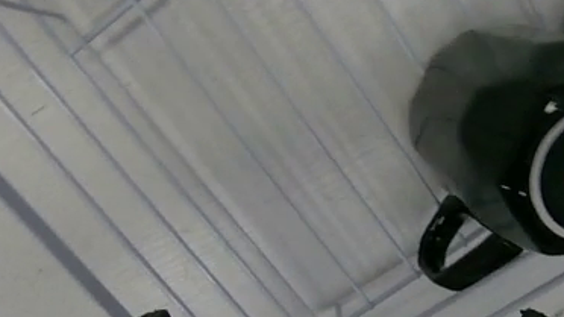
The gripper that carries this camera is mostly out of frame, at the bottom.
> What is the separation between the fingertips and the dish rack located at (232, 56)? Roughly is fine.
The gap from the gripper tips to the dish rack located at (232, 56) is around 20 centimetres.
